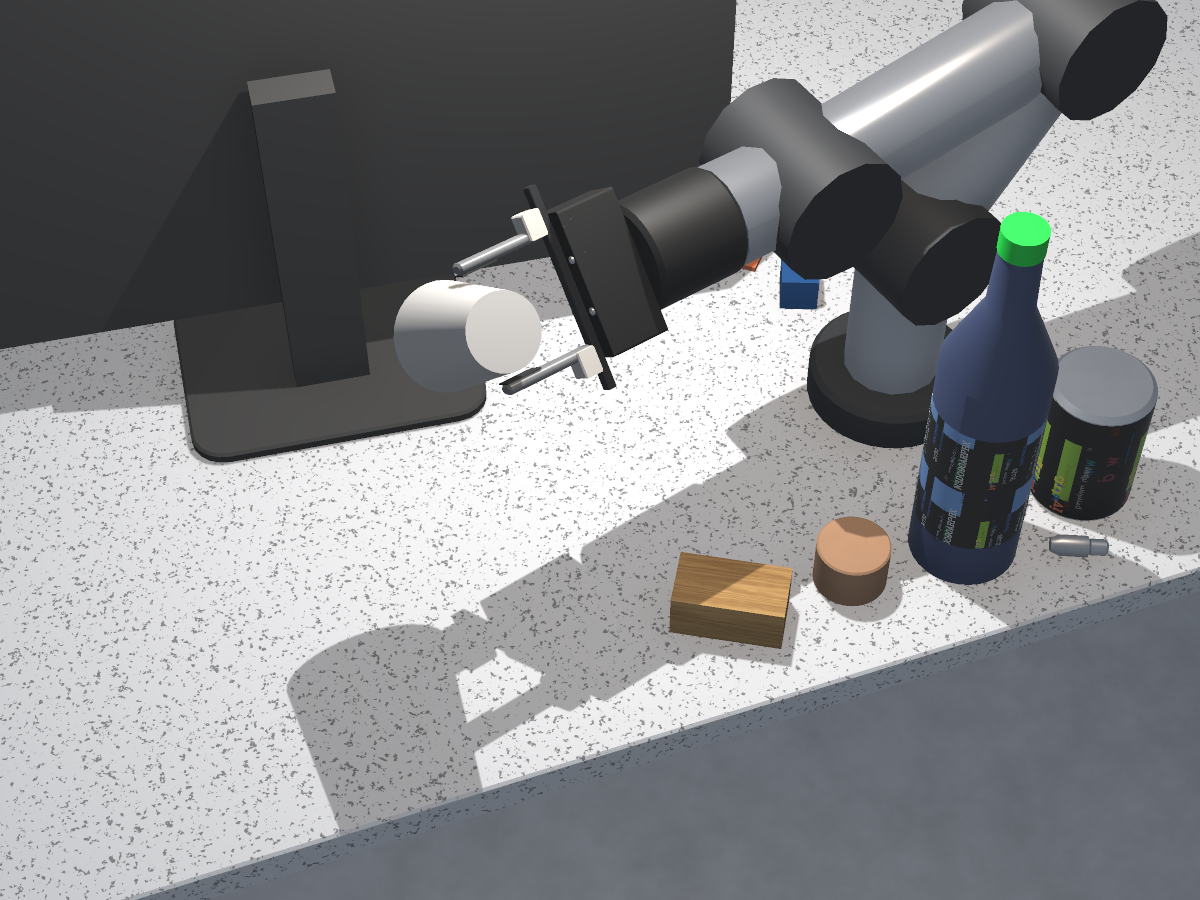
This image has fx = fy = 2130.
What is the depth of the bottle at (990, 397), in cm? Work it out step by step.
Real size ≈ 7.4 cm
Edges: (934, 386), (1049, 409)
Apparent size = √((1049 − 934)² + (409 − 386)²) = 117 px
Depth = focal length × real size / apparent size = 2130 × 7.4 / 117 = 134.7 cm
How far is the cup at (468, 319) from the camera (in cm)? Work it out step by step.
Real size ≈ 6.3 cm
Edges: (468, 283), (468, 387)
Apparent size = 387 − 283 = 104 px
Depth = focal length × real size / apparent size = 2130 × 6.3 / 104 = 129.0 cm
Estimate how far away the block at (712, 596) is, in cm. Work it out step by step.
Real size ≈ 7.8 cm
Edges: (672, 591), (787, 608)
Apparent size = √((787 − 672)² + (608 − 591)²) = 116 px
Depth = focal length × real size / apparent size = 2130 × 7.8 / 116 = 143.2 cm
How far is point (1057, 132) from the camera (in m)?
1.79
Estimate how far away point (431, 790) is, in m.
1.37
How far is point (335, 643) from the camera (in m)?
1.44
